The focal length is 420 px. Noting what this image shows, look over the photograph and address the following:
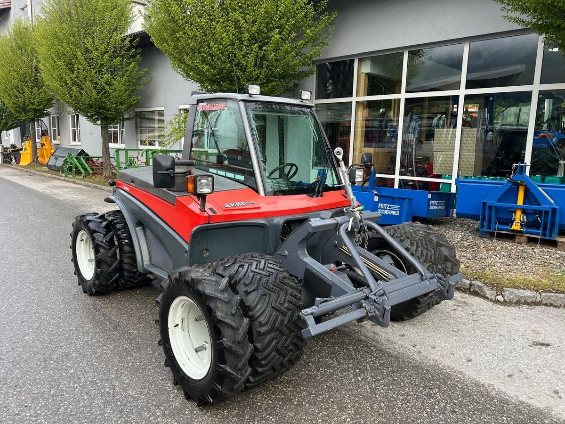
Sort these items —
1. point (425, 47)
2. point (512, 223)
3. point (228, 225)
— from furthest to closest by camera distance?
point (425, 47), point (512, 223), point (228, 225)

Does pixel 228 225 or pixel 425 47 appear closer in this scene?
pixel 228 225

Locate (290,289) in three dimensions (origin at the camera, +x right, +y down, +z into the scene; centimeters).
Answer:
(5, 50, 270)

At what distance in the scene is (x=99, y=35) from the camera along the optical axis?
14117 mm

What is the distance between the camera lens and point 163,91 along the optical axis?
16.1 metres

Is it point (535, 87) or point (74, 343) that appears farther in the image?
point (535, 87)

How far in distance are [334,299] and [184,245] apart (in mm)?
1365

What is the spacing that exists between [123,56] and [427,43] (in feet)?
36.2

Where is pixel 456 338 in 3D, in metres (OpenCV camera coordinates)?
(1.60, 1.16, 3.84)

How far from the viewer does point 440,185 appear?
9.80 metres

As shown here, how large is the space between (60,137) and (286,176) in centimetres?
2490

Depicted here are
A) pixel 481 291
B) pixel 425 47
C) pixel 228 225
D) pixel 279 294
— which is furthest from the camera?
pixel 425 47

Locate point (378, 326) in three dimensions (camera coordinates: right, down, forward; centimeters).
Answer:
(93, 111, 405)

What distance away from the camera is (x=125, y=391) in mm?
2945

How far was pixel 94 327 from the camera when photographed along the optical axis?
393 cm

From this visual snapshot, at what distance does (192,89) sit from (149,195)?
436 inches

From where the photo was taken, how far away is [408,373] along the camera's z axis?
3223 millimetres

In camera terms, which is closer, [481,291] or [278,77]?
[481,291]

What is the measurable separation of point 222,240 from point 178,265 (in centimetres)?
55

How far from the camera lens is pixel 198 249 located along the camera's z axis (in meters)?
3.32

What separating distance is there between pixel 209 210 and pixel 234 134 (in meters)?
0.79

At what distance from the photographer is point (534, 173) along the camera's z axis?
8.48 metres

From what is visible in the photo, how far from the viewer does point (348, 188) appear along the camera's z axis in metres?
3.30
